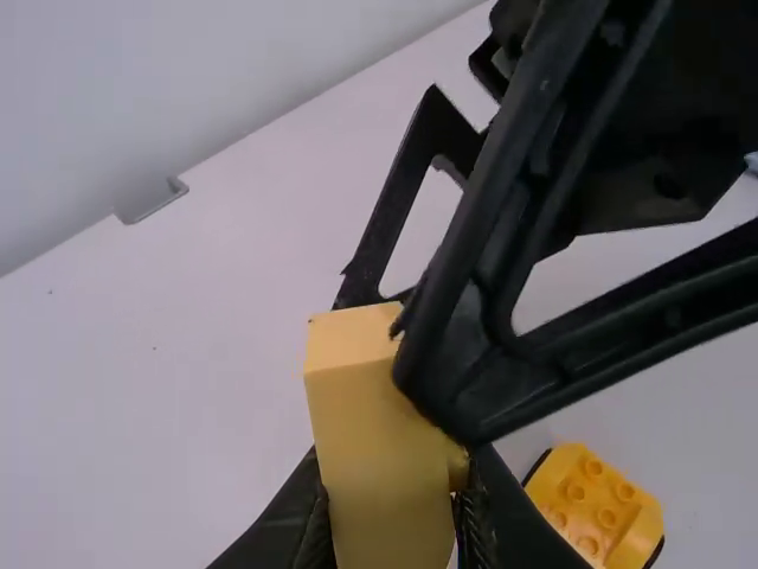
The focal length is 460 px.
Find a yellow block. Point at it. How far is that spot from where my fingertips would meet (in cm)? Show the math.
Where the fingertips would meet: at (391, 457), depth ≈ 9.5 cm
Yellow block: at (380, 449), depth ≈ 6.4 cm
Ahead = object depth − fingertip depth = 6.4 − 9.5 = -3.1 cm
Right of the fingertips ≈ -0.2 cm
Down from the fingertips ≈ -1.2 cm
Total distance = √(ahead² + right² + down²) = √((-3.1)² + (-0.2)² + (-1.2)²) = 3.3 cm
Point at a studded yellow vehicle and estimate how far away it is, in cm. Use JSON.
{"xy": [593, 510], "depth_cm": 21.6}
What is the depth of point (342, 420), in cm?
6.2
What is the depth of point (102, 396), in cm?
30.3
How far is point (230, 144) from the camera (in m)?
0.503
